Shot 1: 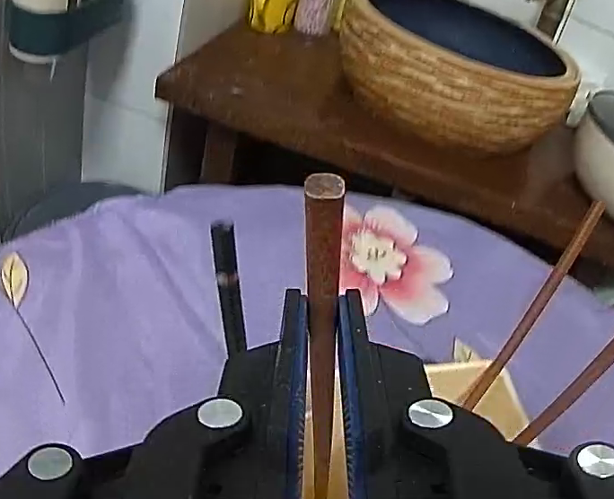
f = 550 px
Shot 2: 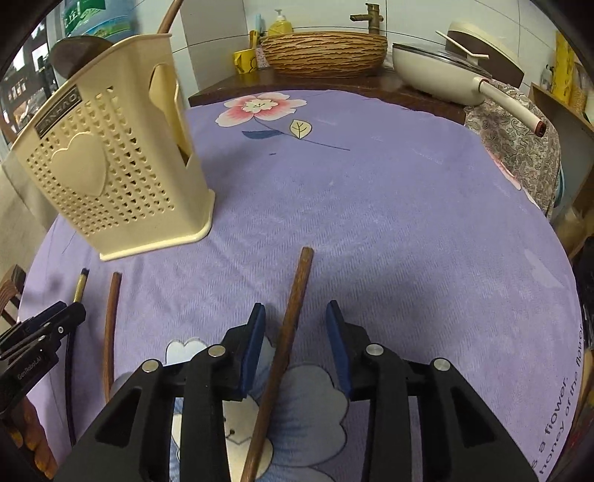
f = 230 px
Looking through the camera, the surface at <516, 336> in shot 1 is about 267 mm away.
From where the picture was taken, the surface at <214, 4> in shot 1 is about 815 mm away.
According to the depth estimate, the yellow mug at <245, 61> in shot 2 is 645 mm from the camera.
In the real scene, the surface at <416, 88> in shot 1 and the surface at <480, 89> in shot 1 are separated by 85 mm, point to point.
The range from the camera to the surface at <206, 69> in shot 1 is 775 mm.
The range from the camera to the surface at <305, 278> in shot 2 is 140 mm.
